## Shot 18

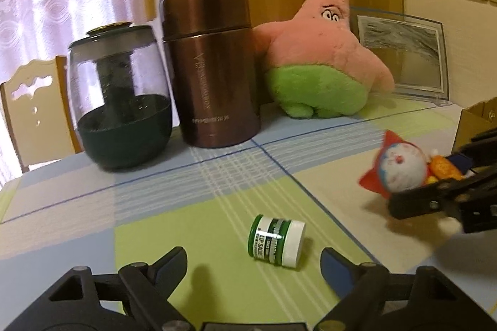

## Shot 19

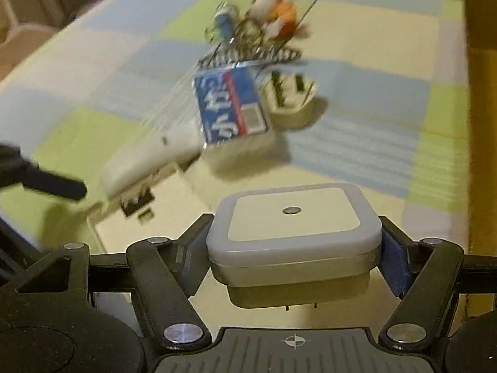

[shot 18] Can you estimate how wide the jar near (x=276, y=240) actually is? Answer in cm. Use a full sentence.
The jar near (x=276, y=240) is approximately 3.4cm in width.
